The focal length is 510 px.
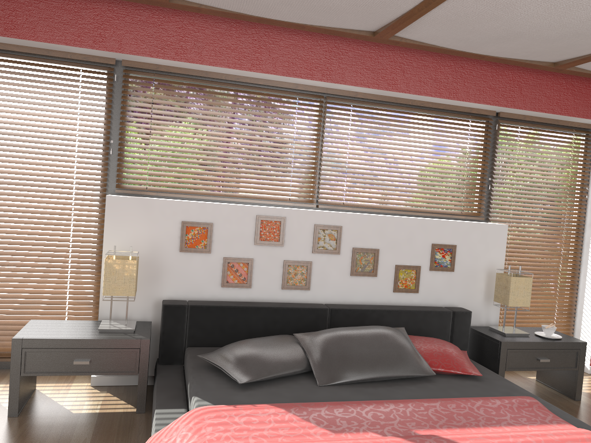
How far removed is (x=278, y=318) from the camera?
3.30 m

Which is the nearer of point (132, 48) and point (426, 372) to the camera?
point (426, 372)

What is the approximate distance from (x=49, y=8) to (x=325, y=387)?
9.05 ft

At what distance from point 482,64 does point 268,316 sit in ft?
8.11

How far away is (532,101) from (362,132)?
1367mm

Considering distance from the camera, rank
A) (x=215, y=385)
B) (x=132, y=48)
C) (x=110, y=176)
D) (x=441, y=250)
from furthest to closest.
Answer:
(x=441, y=250) → (x=110, y=176) → (x=132, y=48) → (x=215, y=385)

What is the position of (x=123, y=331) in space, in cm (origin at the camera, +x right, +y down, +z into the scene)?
(-99, 64, 296)

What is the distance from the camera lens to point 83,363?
2770 mm

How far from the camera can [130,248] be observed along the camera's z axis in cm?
302

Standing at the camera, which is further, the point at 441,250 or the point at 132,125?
the point at 441,250

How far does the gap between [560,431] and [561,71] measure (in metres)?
2.68

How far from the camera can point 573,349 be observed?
3590 millimetres

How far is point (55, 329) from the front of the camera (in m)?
2.92

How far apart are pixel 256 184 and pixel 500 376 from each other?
204 centimetres

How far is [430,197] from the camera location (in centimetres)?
404

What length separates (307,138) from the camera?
3.77 metres

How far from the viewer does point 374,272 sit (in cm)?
364

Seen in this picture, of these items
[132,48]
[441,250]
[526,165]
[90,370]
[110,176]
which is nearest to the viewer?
[90,370]

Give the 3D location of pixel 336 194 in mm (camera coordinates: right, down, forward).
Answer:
(305, -201, 3835)

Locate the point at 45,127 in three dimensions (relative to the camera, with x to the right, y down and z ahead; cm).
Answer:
(-161, -61, 331)

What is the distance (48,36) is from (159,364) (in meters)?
2.12

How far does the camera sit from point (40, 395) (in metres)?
3.00

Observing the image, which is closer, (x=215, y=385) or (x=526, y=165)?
(x=215, y=385)
